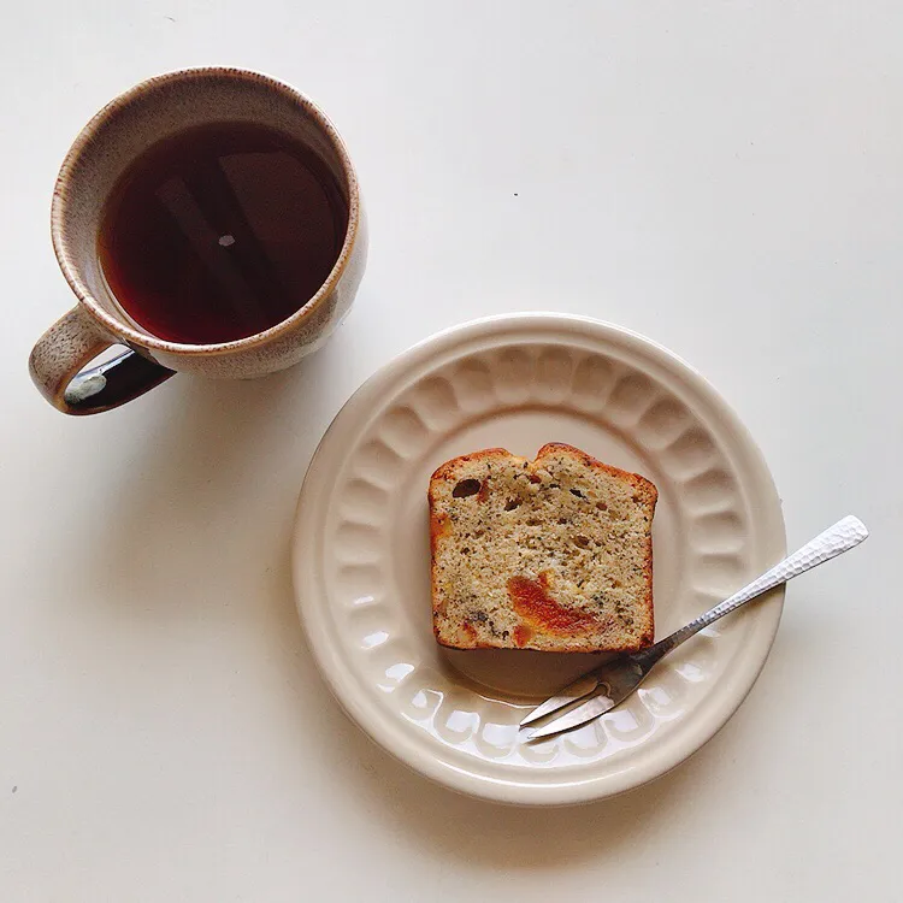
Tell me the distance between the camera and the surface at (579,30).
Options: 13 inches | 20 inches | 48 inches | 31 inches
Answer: 20 inches
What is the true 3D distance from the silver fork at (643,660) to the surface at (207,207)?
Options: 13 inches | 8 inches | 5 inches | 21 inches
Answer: 8 inches
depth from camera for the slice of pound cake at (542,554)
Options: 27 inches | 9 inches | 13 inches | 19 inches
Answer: 19 inches
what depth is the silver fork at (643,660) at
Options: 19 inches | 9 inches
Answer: 19 inches
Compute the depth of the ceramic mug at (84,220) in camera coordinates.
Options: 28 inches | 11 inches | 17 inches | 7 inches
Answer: 17 inches
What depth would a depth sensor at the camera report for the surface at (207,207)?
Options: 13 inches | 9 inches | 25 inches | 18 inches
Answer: 18 inches
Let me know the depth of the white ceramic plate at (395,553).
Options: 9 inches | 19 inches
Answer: 19 inches
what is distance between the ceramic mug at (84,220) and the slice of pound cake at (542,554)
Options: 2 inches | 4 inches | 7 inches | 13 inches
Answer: 7 inches
